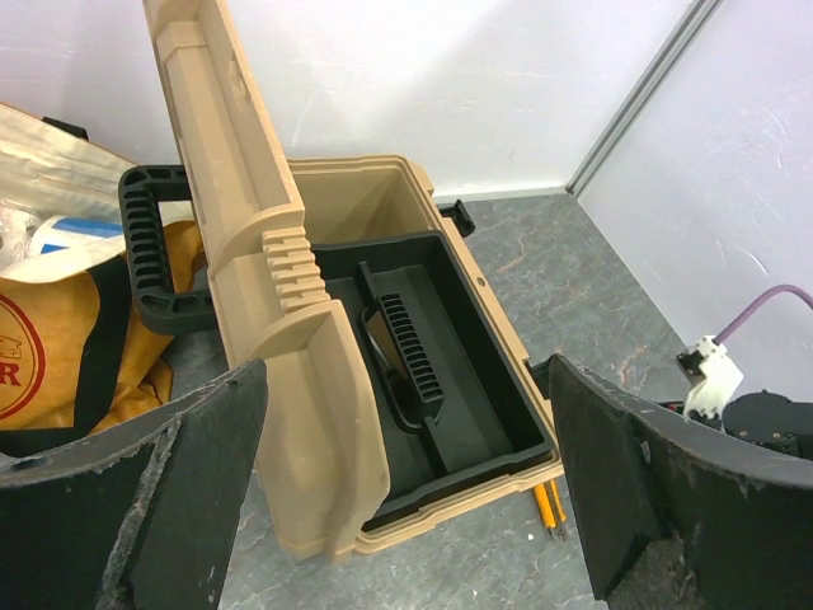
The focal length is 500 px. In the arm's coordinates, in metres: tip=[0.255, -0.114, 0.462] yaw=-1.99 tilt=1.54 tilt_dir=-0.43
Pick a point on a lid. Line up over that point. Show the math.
Lid: at (323, 470)
Where the gripper would land: (378, 426)
Gap right in the picture ≈ -0.015 m
Gap up in the picture ≈ -0.010 m
Picture right, in the arm's axes = (cos(yaw), sin(yaw)) = (cos(-1.99), sin(-1.99)) = (-0.407, -0.913)
Picture up, in the arm's axes = (-sin(yaw), cos(yaw)) = (0.913, -0.407)
Move = gap right × picture right + gap up × picture up = -0.015 × (-0.407, -0.913) + (-0.010) × (0.913, -0.407) = (-0.003, 0.018) m
Goal = tip + move = (0.255, -0.114) + (-0.003, 0.018) = (0.252, -0.096) m
Distance to move = √((-0.003)² + 0.018²) = 0.018 m
Lined up to begin with (within 0.02 m)? 0.018 < 0.02, so yes
